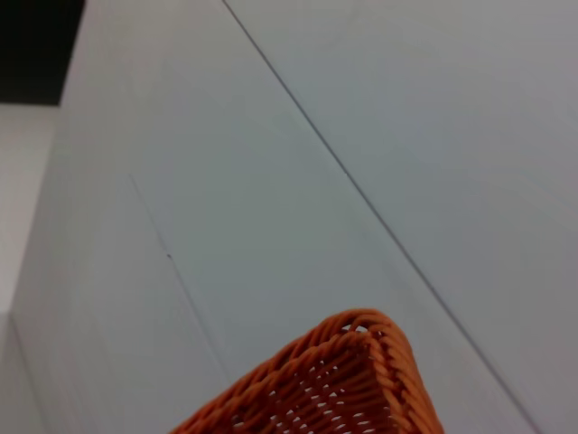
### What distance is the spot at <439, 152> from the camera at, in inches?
21.3 inches

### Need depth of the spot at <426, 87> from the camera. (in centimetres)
54.9 centimetres

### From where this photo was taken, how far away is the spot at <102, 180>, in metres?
1.119 metres

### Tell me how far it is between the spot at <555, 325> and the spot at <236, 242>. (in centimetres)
43.8 centimetres

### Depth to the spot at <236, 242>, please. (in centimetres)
77.6 centimetres

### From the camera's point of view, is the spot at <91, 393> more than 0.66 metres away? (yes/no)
Yes

